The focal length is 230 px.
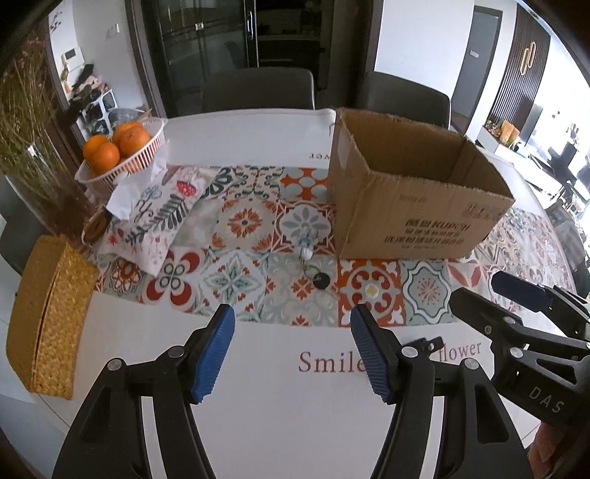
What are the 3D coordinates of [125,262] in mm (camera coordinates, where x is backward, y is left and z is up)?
(-304, 278, -20)

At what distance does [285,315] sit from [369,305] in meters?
0.108

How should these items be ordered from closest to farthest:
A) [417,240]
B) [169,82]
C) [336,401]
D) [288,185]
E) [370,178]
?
[370,178] → [336,401] → [417,240] → [288,185] → [169,82]

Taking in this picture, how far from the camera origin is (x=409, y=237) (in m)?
0.254

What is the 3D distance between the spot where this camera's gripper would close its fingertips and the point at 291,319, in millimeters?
144

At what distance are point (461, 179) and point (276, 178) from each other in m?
0.334

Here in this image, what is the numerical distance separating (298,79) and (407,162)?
18.41 inches

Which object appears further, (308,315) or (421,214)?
(308,315)

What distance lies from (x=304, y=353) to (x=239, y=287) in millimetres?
118

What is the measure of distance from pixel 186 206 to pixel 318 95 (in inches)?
61.25

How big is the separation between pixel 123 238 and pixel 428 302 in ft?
1.485

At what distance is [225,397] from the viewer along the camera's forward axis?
214 mm

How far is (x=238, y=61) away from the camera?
1.078 metres

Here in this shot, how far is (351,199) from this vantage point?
0.730ft

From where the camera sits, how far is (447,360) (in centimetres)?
22.8

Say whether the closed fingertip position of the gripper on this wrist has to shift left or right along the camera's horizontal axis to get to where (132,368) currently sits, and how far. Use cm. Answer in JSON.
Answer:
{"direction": "left", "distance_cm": 6.4}

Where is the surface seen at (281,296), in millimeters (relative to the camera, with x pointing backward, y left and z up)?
(-282, 14, -57)

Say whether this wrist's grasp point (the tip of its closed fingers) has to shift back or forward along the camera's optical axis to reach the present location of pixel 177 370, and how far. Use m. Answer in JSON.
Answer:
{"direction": "back", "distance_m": 0.066}

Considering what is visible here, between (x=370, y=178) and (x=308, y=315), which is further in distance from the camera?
(x=308, y=315)

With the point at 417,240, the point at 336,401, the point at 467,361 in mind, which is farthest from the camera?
the point at 417,240

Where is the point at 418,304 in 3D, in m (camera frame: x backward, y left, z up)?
(-0.273, -0.174, -0.074)

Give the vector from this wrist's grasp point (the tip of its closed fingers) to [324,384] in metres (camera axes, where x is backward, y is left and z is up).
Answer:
(-0.094, -0.036, -0.118)

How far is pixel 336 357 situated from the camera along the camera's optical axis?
0.791ft

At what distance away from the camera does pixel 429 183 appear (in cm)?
17.7

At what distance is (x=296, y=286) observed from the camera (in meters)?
0.290

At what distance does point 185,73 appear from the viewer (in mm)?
1116

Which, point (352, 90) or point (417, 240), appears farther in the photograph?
point (352, 90)
